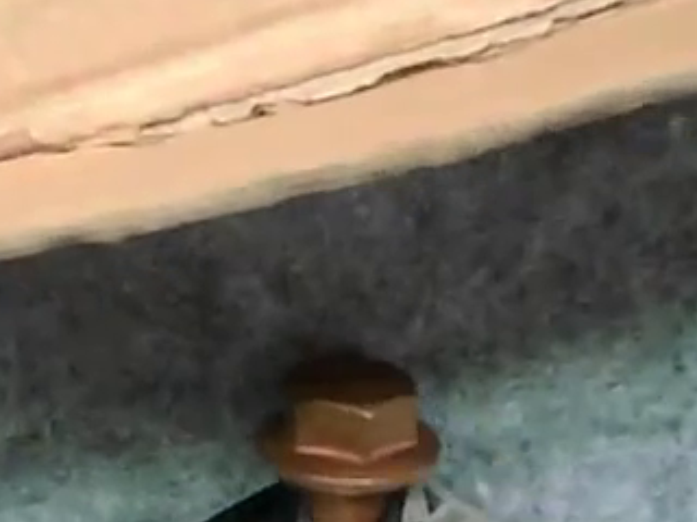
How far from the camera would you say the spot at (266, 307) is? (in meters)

0.102 m

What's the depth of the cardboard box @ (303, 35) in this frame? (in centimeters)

9.5 cm

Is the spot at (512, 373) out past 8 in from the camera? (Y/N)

N

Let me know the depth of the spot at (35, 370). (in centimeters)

10.3 cm

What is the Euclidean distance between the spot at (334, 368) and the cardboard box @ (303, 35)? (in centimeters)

3.4 cm

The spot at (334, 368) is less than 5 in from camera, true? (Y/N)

Y

